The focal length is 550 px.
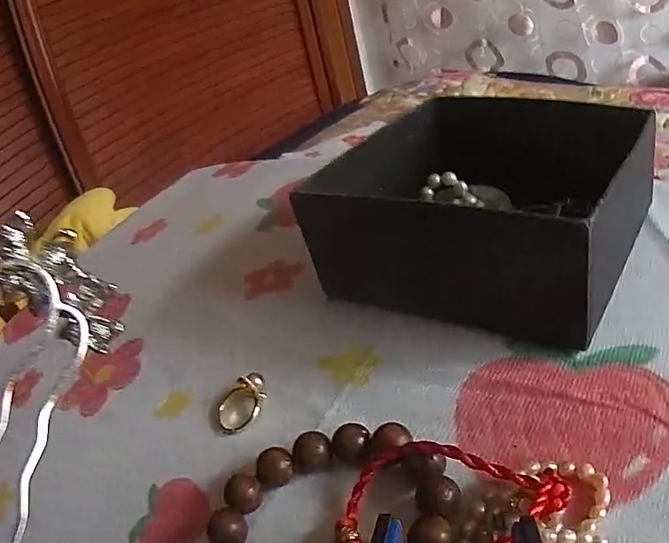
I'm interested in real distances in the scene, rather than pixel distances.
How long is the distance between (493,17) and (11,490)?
2.173 metres

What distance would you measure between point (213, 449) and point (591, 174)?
22.1cm

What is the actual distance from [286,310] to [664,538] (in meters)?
0.193

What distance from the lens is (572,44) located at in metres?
1.811

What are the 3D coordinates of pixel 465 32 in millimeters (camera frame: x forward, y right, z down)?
(2035, 468, -995)

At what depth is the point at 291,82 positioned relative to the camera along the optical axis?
4.312 feet

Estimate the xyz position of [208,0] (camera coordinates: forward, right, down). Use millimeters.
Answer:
(1069, -297, -597)

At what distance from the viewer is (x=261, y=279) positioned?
0.975 feet

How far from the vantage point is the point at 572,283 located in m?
0.170

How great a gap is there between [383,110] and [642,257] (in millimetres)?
1120

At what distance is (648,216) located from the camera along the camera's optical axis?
0.250 m

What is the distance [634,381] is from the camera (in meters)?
0.167

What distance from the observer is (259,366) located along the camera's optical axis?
0.235 m

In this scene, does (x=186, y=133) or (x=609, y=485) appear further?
(x=186, y=133)

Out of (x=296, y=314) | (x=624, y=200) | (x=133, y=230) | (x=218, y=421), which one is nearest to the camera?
(x=624, y=200)

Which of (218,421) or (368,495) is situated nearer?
(368,495)

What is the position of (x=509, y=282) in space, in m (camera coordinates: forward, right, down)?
(0.187, 0.061, 0.003)

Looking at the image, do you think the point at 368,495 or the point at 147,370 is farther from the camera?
the point at 147,370

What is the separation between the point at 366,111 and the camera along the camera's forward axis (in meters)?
1.295

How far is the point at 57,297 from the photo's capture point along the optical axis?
13.7 cm

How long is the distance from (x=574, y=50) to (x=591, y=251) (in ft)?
6.652

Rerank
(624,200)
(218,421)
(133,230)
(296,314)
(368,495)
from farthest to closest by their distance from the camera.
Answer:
(133,230) > (296,314) > (218,421) > (624,200) > (368,495)

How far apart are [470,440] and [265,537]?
0.075 m
